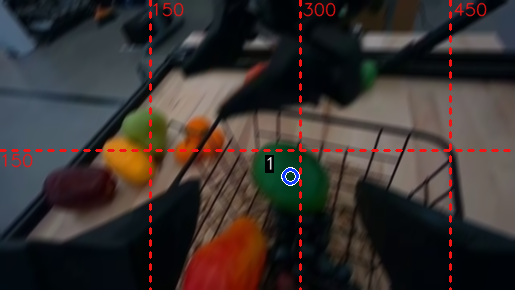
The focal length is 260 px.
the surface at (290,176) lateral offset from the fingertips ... right: 16 millimeters
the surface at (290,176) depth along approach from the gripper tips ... 106 millimeters
